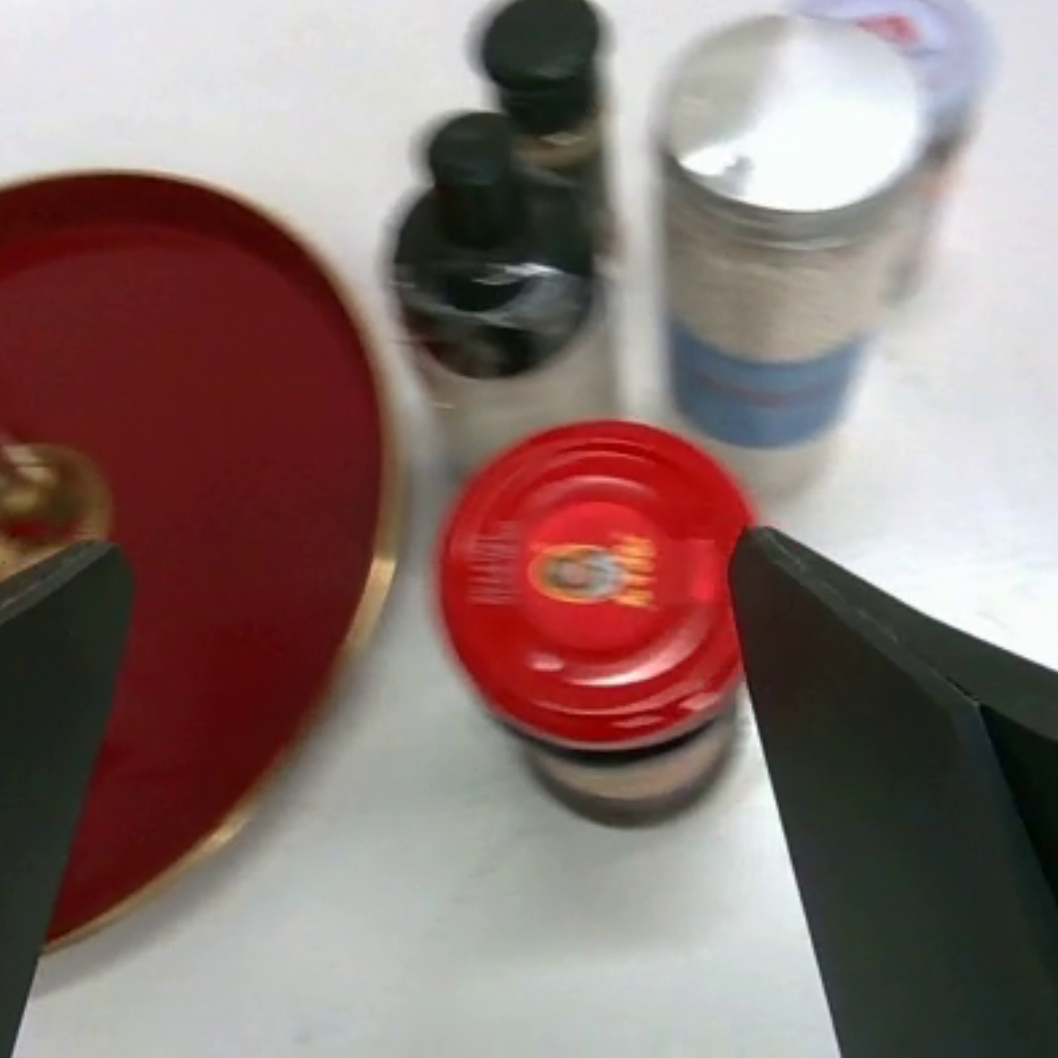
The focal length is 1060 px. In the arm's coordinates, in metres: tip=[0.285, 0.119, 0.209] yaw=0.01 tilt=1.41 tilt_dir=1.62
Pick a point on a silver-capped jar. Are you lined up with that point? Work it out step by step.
Silver-capped jar: at (788, 116)
Spot straight below the gripper: (502, 683)
Offset right in the picture ≈ 0.070 m
Offset up in the picture ≈ 0.112 m
Picture right, in the arm's axes = (cos(yaw), sin(yaw)) = (cos(0.01), sin(0.01)) = (1.000, 0.010)
Picture up, in the arm's axes = (-sin(yaw), cos(yaw)) = (-0.010, 1.000)
Move = offset right × picture right + offset up × picture up = 0.070 × (1.000, 0.010) + 0.112 × (-0.010, 1.000) = (0.069, 0.113) m
Goal = tip + move = (0.285, 0.119) + (0.069, 0.113) = (0.354, 0.232) m
Distance to move = √(0.069² + 0.113²) = 0.132 m
Lined up (within 0.02 m)? 0.132 ≥ 0.02, so no
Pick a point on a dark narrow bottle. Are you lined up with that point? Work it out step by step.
Dark narrow bottle: at (498, 280)
Spot straight below the gripper: (502, 683)
Offset right in the picture ≈ 0.000 m
Offset up in the picture ≈ 0.106 m
Picture right, in the arm's axes = (cos(yaw), sin(yaw)) = (cos(0.01), sin(0.01)) = (1.000, 0.010)
Picture up, in the arm's axes = (-sin(yaw), cos(yaw)) = (-0.010, 1.000)
Move = offset right × picture right + offset up × picture up = 0.000 × (1.000, 0.010) + 0.106 × (-0.010, 1.000) = (-0.001, 0.106) m
Goal = tip + move = (0.285, 0.119) + (-0.001, 0.106) = (0.284, 0.225) m
Distance to move = √((-0.001)² + 0.106²) = 0.106 m
Lined up (within 0.02 m)? 0.106 ≥ 0.02, so no
